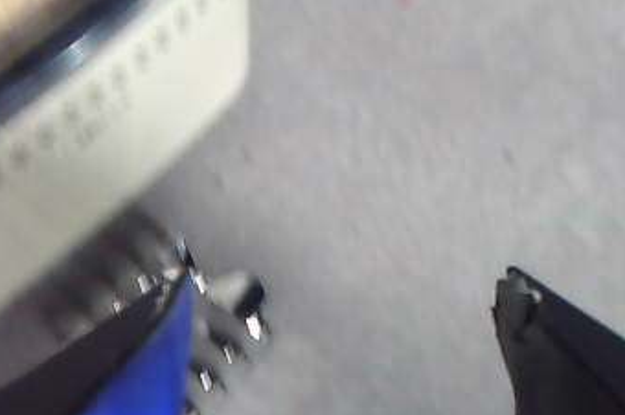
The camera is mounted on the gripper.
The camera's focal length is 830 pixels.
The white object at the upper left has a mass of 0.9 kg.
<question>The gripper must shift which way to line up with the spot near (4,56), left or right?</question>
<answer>Left</answer>
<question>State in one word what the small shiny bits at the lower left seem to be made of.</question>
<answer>Metal</answer>
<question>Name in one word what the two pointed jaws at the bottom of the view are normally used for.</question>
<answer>Gripping</answer>
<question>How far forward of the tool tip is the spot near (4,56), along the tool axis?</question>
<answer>206 millimetres</answer>
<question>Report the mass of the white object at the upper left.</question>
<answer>The white object has a mass of 0.9 kg.</answer>
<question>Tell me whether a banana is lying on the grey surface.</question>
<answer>No, there is no banana on the grey surface.</answer>
